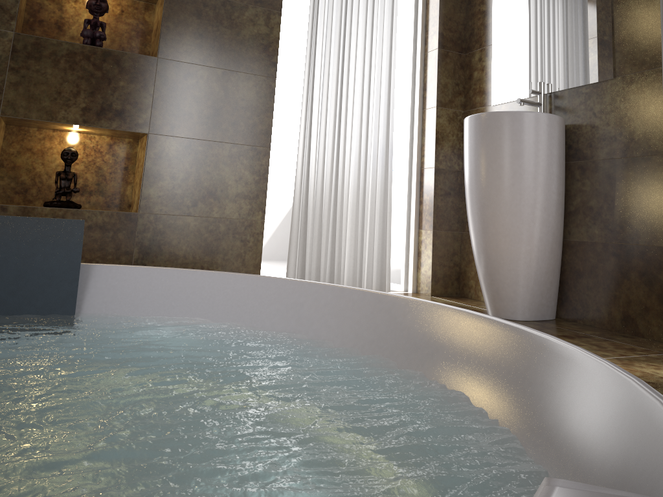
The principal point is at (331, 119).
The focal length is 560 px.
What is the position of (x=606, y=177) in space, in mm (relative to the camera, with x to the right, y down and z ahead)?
(1195, 251, 2427)

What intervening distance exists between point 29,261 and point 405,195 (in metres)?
2.22

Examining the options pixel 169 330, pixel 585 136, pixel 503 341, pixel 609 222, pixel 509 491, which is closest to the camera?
pixel 509 491

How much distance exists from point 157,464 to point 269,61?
231cm

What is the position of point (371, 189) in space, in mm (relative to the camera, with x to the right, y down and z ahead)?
(214, 371, 2959)

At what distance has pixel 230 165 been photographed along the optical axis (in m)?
2.68

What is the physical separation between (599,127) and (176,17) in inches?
79.1

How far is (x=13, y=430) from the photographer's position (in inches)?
29.0

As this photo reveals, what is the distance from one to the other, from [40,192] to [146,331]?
154cm

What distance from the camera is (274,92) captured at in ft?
9.30

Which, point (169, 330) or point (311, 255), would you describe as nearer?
point (169, 330)

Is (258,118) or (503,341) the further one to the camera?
(258,118)

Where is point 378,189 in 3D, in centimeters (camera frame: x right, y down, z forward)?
(25, 38, 301)

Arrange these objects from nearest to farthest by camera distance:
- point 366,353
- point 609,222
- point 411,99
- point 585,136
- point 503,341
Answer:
point 503,341 < point 366,353 < point 609,222 < point 585,136 < point 411,99

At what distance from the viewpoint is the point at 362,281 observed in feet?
9.42

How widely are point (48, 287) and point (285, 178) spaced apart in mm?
3947

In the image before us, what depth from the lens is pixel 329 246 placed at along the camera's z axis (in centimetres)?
280

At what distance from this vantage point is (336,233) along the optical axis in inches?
111

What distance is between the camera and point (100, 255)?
238 centimetres

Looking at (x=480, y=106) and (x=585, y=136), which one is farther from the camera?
(x=480, y=106)

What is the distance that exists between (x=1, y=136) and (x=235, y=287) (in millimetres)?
1518

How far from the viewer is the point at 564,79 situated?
2.70 meters

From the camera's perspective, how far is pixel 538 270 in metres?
2.41
